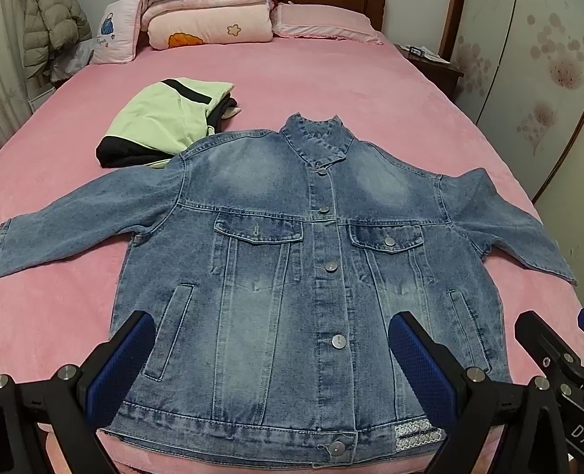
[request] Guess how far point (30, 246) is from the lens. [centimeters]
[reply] 34.0 centimeters
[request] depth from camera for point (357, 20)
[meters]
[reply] 1.312 meters
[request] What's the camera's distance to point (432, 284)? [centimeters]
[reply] 36.6 centimeters
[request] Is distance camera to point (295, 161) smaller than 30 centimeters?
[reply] No
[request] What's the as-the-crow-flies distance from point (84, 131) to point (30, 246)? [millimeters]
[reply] 410 millimeters
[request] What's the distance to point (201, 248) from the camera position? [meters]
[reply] 0.374 meters
